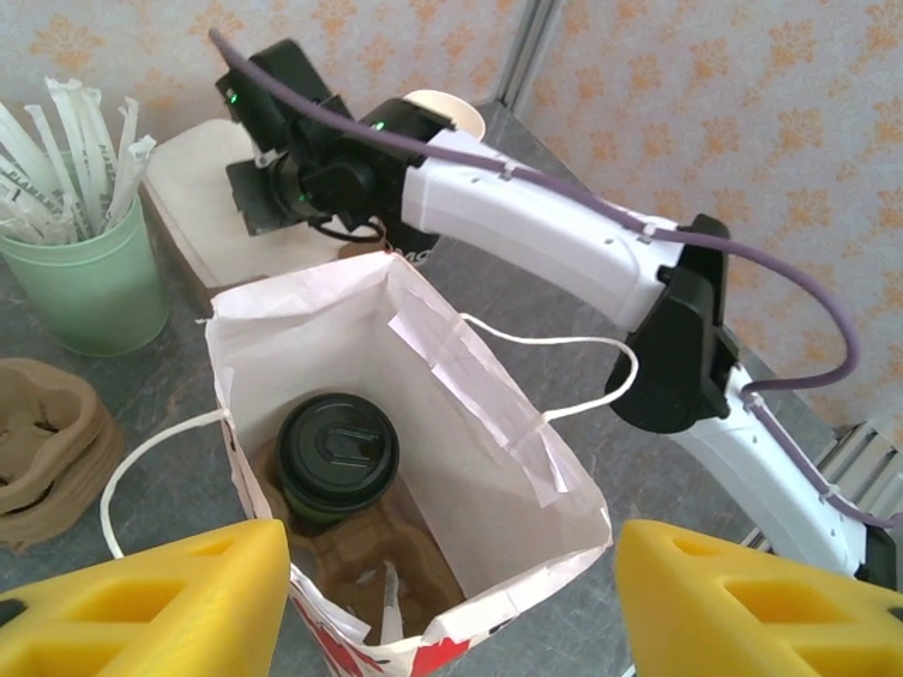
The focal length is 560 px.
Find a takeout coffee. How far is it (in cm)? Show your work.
Position in the image: (335, 452)
Edges: (281, 482), (392, 426)
Span in pixels = sqrt((392 - 281)^2 + (482 - 426)^2) = 124 px
Real span: about 8.6 cm
Distance from the camera = focal length * real span / span in pixels = 560 * 8.6 / 124 = 38.8 cm
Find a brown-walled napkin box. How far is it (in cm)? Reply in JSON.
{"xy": [189, 182], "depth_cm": 60.5}
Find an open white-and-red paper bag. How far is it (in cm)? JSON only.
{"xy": [486, 422], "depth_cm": 33.8}
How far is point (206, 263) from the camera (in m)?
0.552
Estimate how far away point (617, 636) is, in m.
0.499
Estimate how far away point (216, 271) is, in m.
0.549
